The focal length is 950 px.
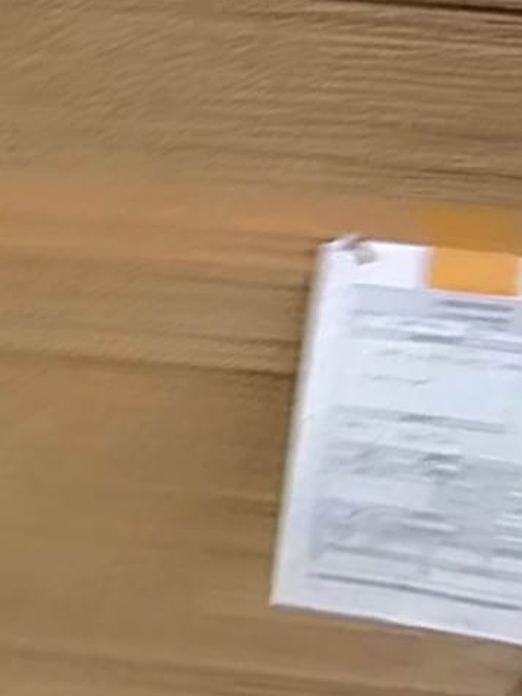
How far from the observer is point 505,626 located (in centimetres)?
53.1

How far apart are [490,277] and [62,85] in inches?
8.71

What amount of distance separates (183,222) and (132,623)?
0.42m

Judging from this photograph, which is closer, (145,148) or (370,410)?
(145,148)

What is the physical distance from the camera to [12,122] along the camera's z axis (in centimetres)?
43.2

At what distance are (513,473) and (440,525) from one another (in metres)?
0.05

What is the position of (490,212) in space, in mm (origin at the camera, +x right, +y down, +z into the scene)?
(116, -69, 484)

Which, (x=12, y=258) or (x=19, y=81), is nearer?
(x=19, y=81)

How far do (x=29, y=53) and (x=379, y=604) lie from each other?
0.34m

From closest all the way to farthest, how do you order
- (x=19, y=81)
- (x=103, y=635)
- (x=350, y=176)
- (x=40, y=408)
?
(x=19, y=81)
(x=350, y=176)
(x=40, y=408)
(x=103, y=635)

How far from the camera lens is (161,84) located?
428mm

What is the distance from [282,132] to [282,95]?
0.71 inches

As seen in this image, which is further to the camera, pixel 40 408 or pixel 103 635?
pixel 103 635

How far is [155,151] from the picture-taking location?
1.456ft

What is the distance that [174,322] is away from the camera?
49.7 cm

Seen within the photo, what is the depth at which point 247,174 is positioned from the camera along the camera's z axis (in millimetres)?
456

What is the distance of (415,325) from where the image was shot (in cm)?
46.9

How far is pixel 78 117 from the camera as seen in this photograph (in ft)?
1.42

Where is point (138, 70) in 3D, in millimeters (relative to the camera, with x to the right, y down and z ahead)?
(-56, -126, 423)

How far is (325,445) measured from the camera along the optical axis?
0.49 metres

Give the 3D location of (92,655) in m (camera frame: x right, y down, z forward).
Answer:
(-0.140, 0.253, 0.799)

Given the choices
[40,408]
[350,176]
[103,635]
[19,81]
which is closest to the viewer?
[19,81]

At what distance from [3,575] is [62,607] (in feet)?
0.23
